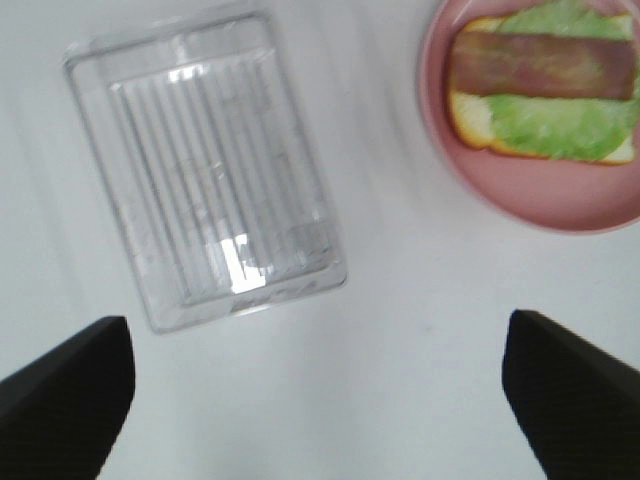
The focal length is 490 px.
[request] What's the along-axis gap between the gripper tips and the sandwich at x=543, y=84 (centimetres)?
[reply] 24.7 cm
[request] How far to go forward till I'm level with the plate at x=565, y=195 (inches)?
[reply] 9.6 in
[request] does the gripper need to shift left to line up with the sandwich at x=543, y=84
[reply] No
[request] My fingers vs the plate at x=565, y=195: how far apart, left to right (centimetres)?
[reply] 18.6 cm to the right
